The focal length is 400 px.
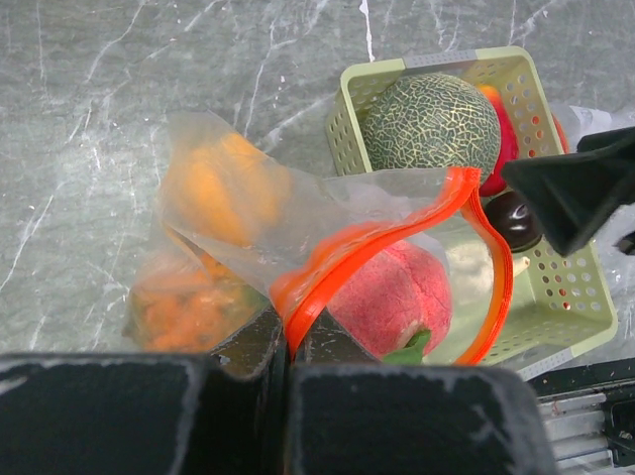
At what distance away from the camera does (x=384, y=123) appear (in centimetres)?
32.1

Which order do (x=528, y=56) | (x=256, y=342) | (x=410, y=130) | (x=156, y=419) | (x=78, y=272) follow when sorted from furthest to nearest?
(x=528, y=56)
(x=78, y=272)
(x=410, y=130)
(x=256, y=342)
(x=156, y=419)

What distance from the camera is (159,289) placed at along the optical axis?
319 mm

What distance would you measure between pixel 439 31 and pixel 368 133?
22.6 cm

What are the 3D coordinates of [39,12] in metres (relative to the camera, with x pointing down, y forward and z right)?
(-0.196, 0.343, -0.242)

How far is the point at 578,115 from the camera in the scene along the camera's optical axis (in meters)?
0.434

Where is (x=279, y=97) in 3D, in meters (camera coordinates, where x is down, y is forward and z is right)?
(-0.140, 0.395, -0.038)

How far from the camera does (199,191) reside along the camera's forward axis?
1.057 feet

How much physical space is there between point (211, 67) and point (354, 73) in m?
0.147

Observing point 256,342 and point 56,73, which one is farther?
point 56,73

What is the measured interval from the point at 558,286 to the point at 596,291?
1.52 inches

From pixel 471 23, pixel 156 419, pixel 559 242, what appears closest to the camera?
pixel 156 419

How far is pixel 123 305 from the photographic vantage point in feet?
1.088

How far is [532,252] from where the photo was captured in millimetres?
435

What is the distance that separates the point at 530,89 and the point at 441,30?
0.454 ft

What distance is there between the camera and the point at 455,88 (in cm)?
31.0

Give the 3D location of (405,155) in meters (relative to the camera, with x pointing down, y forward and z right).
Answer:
(-0.064, 0.309, 0.069)

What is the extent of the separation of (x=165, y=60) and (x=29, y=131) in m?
0.132

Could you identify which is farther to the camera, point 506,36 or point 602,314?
point 506,36

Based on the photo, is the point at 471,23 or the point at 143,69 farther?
the point at 471,23

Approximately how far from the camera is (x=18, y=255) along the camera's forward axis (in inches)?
12.40

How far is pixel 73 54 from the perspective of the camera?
1.136 feet

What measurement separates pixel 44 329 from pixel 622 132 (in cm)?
47.0
